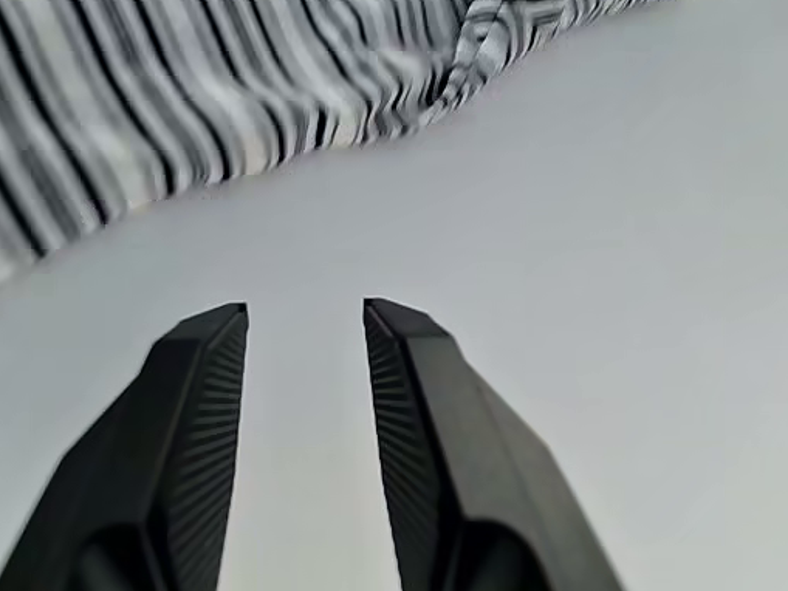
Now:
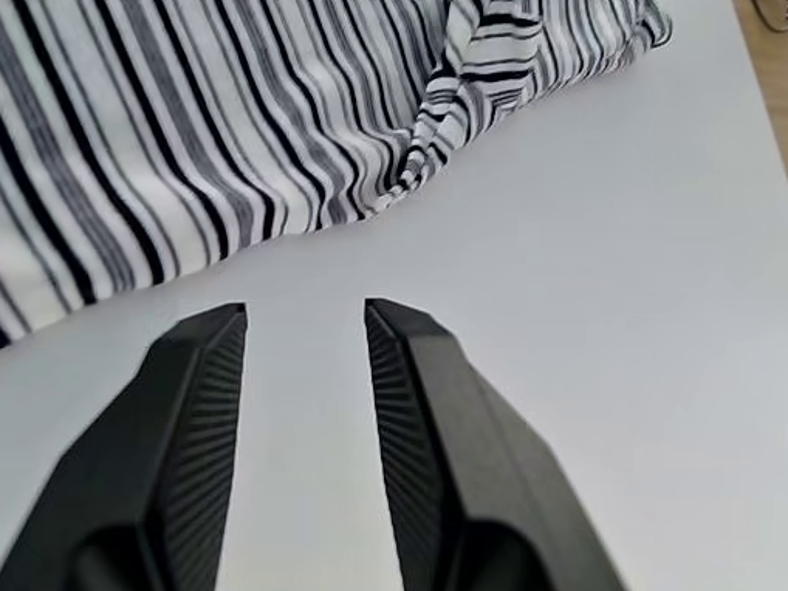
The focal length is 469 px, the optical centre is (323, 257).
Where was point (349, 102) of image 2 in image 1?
[394, 22]
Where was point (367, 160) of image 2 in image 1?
[411, 76]
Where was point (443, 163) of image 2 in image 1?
[483, 82]
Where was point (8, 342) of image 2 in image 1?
[108, 219]
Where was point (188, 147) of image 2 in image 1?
[248, 60]
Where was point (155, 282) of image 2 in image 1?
[224, 177]
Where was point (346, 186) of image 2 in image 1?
[390, 100]
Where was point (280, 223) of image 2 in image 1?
[331, 131]
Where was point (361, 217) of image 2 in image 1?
[404, 131]
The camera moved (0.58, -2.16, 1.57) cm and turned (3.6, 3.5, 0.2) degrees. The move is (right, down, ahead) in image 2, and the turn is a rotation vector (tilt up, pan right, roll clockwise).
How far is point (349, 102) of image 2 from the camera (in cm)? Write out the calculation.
Match in image 1: (394, 22)
Lens distortion: small
Without the rotation = (394, 22) rotated by (-3.6, -3.5, -0.2) degrees = (363, 59)
Shift in y = 59 − 102 = -43 px
Pixels from centre = 59 − 257 = -198 px
Depth = (focal length × move down − pixels from centre × move ahead) ÷ shift = (469 × (-2.16) − (-198) × 1.57) ÷ (-43) = (-1013.04 − (-310.86)) ÷ (-43) = -702.18 ÷ (-43) = 16.3 cm
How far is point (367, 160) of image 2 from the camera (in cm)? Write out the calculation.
Match in image 1: (411, 76)
Lens distortion: small
Without the rotation = (411, 76) rotated by (-3.6, -3.5, -0.2) degrees = (379, 110)
Shift in y = 110 − 160 = -50 px
Pixels from centre = 110 − 257 = -147 px
Depth = (focal length × move down − pixels from centre × move ahead) ÷ shift = (469 × (-2.16) − (-147) × 1.57) ÷ (-50) = (-1013.04 − (-230.79)) ÷ (-50) = -782.25 ÷ (-50) = 15.6 cm
